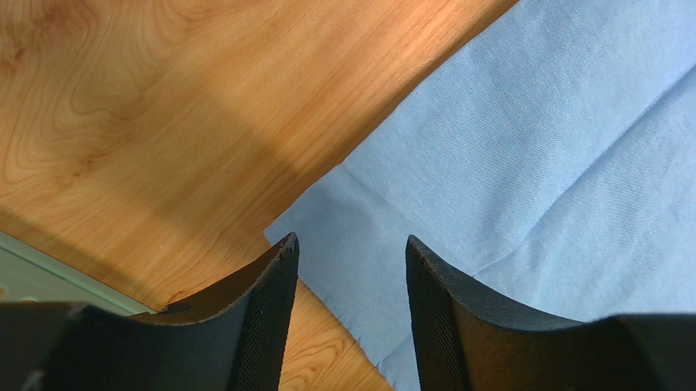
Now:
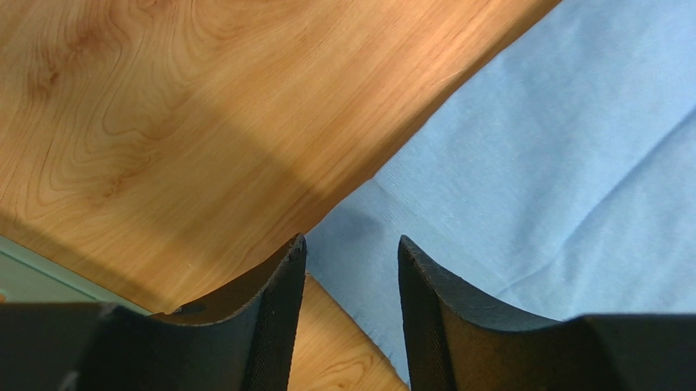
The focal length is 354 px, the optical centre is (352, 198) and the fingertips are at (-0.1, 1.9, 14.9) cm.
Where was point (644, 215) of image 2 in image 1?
[605, 206]
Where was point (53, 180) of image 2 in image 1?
[20, 158]
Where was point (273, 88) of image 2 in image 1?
[243, 72]
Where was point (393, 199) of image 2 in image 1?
[362, 184]
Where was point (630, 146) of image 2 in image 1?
[592, 138]
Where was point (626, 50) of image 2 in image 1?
[586, 44]
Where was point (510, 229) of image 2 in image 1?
[477, 217]
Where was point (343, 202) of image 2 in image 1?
[313, 187]
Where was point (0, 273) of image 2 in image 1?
out of view
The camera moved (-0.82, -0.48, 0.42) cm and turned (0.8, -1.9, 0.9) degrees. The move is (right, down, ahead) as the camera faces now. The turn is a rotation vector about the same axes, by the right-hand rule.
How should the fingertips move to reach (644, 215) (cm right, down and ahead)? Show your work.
Same point in image 1: (605, 206)
Lens distortion: small
With the camera's turn undone = (605, 206) rotated by (-0.8, 1.9, -0.9) degrees = (623, 207)
Parallax in x = 623 - 644 = -21 px
Pixels from centre = 623 - 352 = 271 px
Depth = (focal length * move right - pixels from centre * move ahead) / parallax = (354 * (-0.82) - 271 * 0.42) / (-21) = (-290.28 - 113.82) / (-21) = -404.1 / (-21) = 19.2 cm
Right of the camera: about 16.0 cm
Down from the camera: about 0.9 cm
Offset = (right, down, depth) - fingertips = (16.0, 0.9, 19.2) - (-0.1, 1.9, 14.9) = (16.1, -1.0, 4.3) cm
Is that point where the fingertips would close? no
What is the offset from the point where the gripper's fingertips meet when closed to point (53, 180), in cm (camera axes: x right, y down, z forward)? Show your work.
Same point in image 1: (20, 158)
Lens distortion: small
With the camera's turn undone = (20, 158) rotated by (-0.8, 1.9, -0.9) degrees = (41, 169)
Parallax in x = 41 - 53 = -12 px
Pixels from centre = 41 - 352 = -311 px
Depth = (focal length * move right - pixels from centre * move ahead) / parallax = (354 * (-0.82) - (-311) * 0.42) / (-12) = (-290.28 - (-130.62)) / (-12) = -159.66 / (-12) = 13.3 cm
Right of the camera: about -11.4 cm
Down from the camera: about -0.7 cm
Offset = (right, down, depth) - fingertips = (-11.4, -0.7, 13.3) - (-0.1, 1.9, 14.9) = (-11.3, -2.6, -1.6) cm
Is that point where the fingertips would close? no
